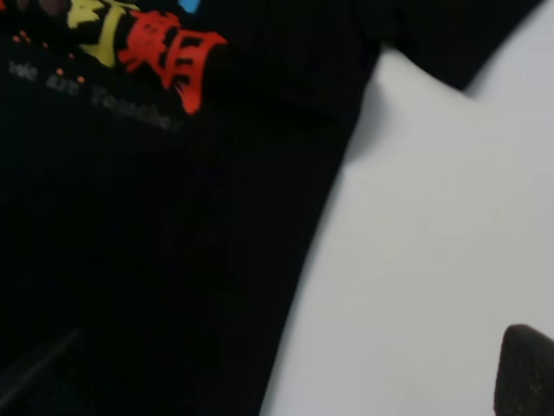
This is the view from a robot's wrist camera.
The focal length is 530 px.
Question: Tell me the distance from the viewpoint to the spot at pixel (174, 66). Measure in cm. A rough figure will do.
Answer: 37 centimeters

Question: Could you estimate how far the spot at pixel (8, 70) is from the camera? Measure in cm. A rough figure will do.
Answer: 38 centimeters

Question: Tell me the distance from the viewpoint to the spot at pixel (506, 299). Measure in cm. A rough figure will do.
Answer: 36 centimeters

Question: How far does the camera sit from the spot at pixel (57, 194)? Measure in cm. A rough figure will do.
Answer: 37 centimeters

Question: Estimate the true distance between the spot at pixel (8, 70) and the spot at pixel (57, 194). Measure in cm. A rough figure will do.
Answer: 10 centimeters

